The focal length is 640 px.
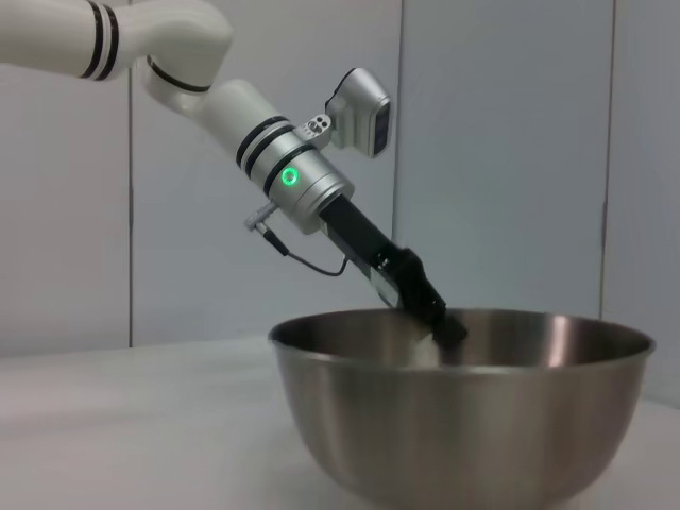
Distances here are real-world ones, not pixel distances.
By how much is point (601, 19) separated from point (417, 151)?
1.110ft

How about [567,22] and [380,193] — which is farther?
[380,193]

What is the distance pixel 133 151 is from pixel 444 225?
429 mm

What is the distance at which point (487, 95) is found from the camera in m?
0.83

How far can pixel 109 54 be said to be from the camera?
48.3cm

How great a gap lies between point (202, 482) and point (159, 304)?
1.463 feet

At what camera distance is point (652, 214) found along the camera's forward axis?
63.7 cm

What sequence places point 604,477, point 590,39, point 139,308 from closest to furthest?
point 604,477, point 590,39, point 139,308

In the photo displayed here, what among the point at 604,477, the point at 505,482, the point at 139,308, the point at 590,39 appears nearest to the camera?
the point at 505,482

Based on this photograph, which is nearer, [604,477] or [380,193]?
[604,477]

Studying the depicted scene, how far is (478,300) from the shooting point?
858mm

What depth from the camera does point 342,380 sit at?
0.32 m

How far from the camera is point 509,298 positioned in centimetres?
81.0

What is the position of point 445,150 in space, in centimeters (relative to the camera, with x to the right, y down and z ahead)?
(13.8, -14.9, 90.6)

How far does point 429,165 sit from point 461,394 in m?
0.67

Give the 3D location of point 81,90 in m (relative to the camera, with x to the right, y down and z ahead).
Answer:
(-0.322, -0.201, 0.786)

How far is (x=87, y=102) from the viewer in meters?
0.79

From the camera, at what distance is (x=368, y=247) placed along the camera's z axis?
0.49 metres

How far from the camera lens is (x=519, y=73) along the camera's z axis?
0.78 meters

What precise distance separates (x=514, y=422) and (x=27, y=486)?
0.33m

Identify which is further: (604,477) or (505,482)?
(604,477)

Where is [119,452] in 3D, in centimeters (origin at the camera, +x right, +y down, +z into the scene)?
(-17.4, 15.0, 49.6)

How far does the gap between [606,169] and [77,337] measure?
2.149ft
